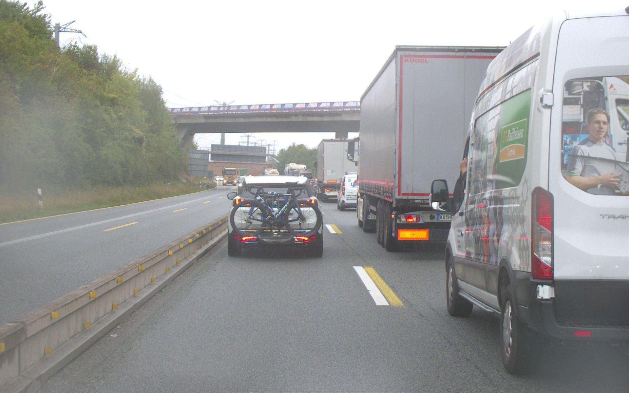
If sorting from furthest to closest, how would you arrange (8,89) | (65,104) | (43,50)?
1. (43,50)
2. (65,104)
3. (8,89)

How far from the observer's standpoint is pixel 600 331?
24.4 ft

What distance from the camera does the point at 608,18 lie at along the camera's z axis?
7.61m

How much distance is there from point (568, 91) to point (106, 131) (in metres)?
66.4

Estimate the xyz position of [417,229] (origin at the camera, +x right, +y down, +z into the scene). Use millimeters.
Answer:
(1944, 688, 20838)

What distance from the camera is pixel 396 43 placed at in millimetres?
20382

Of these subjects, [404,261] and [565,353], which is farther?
[404,261]

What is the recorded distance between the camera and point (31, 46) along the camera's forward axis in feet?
216

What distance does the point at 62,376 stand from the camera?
8.36 metres

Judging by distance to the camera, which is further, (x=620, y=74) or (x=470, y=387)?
(x=470, y=387)

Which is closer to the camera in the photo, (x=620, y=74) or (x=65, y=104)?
(x=620, y=74)

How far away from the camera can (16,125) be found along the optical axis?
50.0 metres

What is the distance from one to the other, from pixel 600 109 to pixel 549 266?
1.10 m

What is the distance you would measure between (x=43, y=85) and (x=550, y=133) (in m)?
62.5

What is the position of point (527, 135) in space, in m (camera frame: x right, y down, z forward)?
(1.60, -0.42, 8.36)

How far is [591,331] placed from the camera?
742 cm

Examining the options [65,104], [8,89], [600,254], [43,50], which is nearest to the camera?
[600,254]

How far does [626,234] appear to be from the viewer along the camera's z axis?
7468 millimetres

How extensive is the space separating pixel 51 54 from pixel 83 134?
1417 centimetres

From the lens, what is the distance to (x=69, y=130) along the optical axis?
61542 mm

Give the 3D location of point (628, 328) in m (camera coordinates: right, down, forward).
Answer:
(2.10, 0.90, 7.44)

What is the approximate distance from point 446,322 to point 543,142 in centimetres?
478

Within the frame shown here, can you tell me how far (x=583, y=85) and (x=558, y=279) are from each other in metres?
1.32
